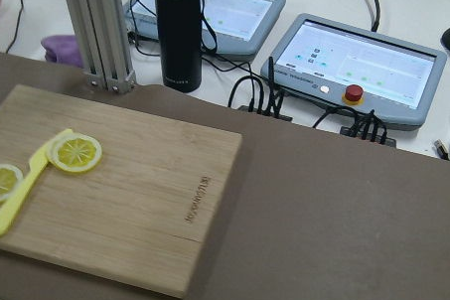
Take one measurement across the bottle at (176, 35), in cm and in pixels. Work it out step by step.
True size ~ 6.6 cm
Edge pixels: (158, 36), (201, 35)
Apparent size = sqrt((201 - 158)**2 + (36 - 35)**2) = 43 px
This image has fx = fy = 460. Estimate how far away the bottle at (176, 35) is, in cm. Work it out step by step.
Depth = focal length * true size / apparent size = 460 * 6.6 / 43 = 70.6 cm
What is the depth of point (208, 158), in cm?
56.8
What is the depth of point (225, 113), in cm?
62.7
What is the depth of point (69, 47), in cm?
72.2
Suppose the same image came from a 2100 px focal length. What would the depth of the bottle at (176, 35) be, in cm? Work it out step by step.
Depth = focal length * true size / apparent size = 2100 * 6.6 / 43 = 322.3 cm
